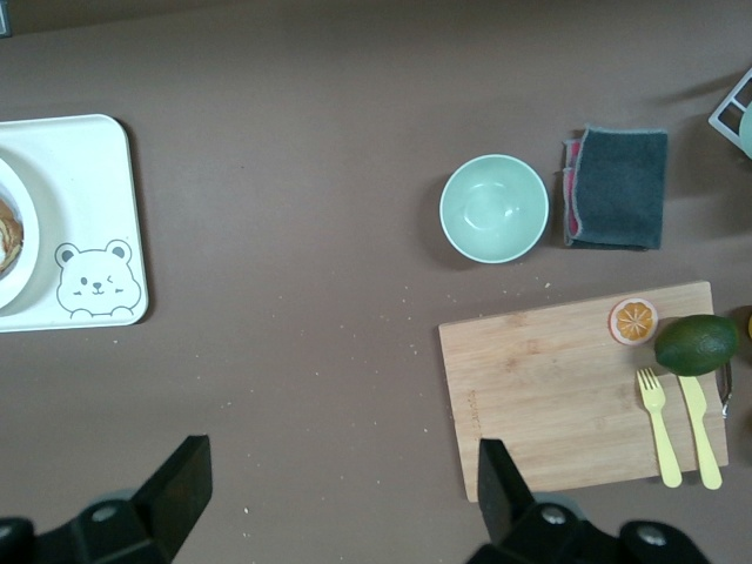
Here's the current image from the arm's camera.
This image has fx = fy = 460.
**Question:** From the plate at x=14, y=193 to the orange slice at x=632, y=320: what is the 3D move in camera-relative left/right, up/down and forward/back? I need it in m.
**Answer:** Right: 0.772 metres, down: 0.160 metres, back: 0.031 metres

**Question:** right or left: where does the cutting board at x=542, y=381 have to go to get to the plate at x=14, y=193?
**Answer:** Left

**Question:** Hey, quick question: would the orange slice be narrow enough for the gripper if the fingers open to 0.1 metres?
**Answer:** Yes

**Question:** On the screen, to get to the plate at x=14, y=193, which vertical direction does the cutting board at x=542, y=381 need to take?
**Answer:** Up

